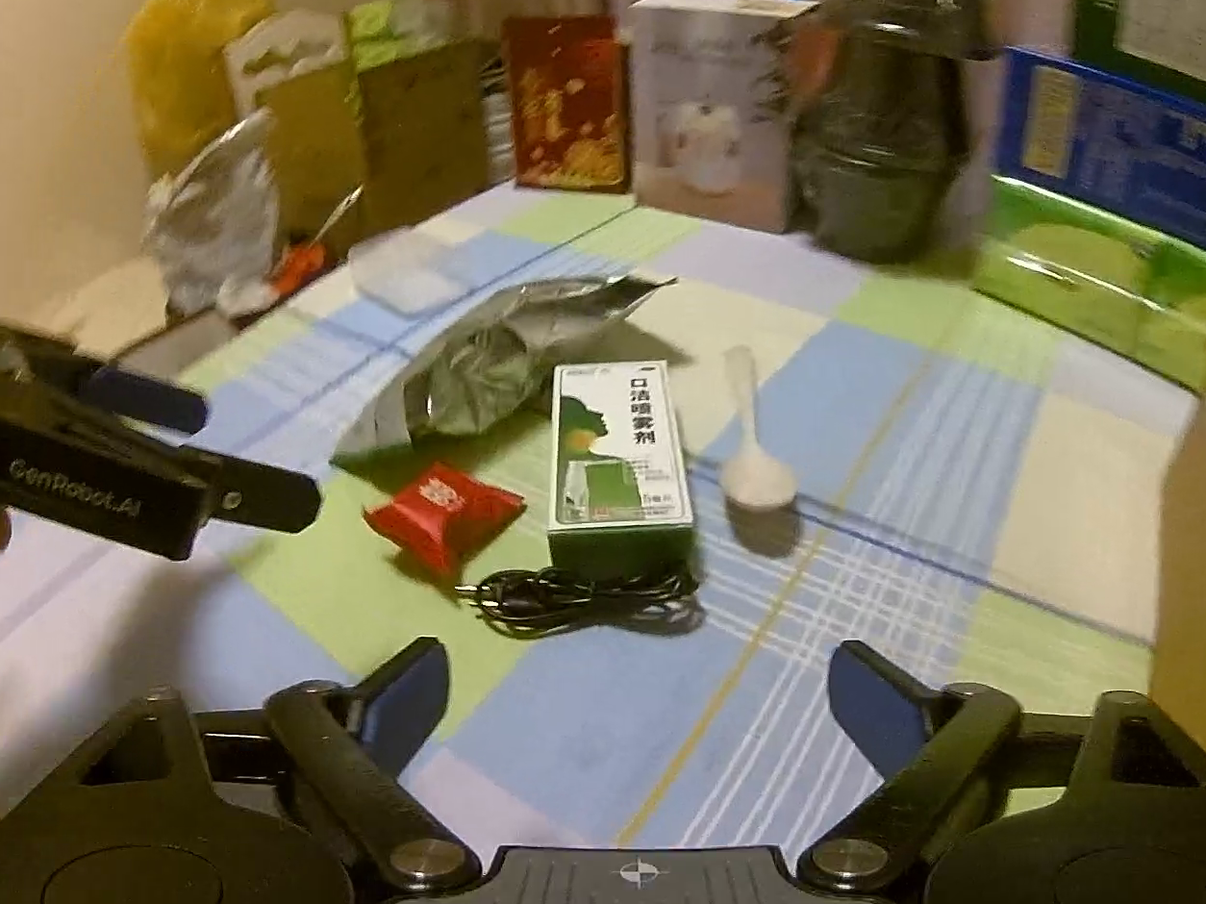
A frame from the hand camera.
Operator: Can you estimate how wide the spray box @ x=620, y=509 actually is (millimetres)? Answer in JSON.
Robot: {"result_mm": 52}
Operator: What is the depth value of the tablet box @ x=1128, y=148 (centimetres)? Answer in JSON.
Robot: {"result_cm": 33.4}
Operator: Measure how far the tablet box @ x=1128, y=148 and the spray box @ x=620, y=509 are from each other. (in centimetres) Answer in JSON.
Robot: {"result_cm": 38.8}
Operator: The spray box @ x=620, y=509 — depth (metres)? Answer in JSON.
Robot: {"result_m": 0.261}
